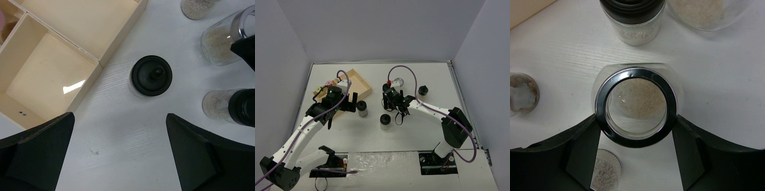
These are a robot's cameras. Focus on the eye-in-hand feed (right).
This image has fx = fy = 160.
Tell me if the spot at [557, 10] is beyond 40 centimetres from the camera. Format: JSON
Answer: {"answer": false}
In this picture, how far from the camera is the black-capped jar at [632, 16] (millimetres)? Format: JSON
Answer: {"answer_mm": 129}
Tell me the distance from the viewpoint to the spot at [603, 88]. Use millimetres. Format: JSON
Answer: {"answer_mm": 124}
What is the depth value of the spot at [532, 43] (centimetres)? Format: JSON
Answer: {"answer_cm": 23}
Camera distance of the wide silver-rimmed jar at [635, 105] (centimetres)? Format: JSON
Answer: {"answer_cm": 21}
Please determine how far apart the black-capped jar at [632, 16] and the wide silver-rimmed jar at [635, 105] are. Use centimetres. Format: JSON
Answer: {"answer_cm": 12}
